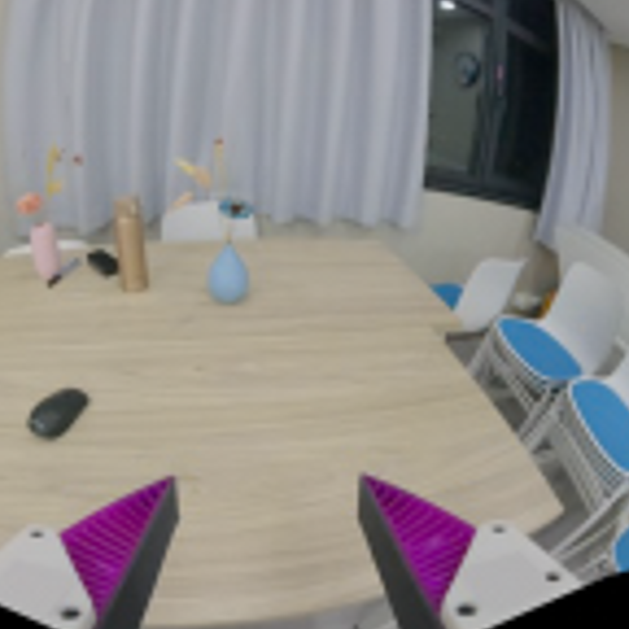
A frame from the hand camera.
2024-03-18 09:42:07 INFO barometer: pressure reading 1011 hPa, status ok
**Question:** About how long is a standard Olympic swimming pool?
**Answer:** 50 metres

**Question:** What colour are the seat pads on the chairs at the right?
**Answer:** The seat pads are blue.

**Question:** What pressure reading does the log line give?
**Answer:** 1011 hPa

**Question:** Need the farther of the long wooden table at (264, 399) and the point at (299, 172) from the camera.
**Answer:** the point at (299, 172)

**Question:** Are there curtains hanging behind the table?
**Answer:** Yes, there are curtains hanging behind the table.

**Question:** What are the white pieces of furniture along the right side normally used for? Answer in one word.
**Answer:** Sitting

